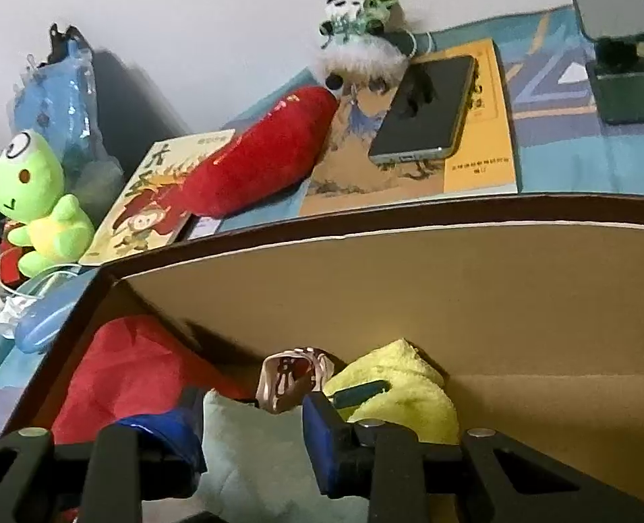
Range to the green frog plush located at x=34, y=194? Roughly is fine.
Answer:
Around 52 centimetres
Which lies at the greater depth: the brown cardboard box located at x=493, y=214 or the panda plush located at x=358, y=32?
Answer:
The panda plush
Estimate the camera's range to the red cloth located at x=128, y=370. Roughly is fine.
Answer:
Around 25 centimetres
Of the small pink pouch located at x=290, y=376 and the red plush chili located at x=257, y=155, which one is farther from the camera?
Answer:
The red plush chili
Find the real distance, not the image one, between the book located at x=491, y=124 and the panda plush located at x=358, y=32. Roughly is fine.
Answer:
Around 18 centimetres
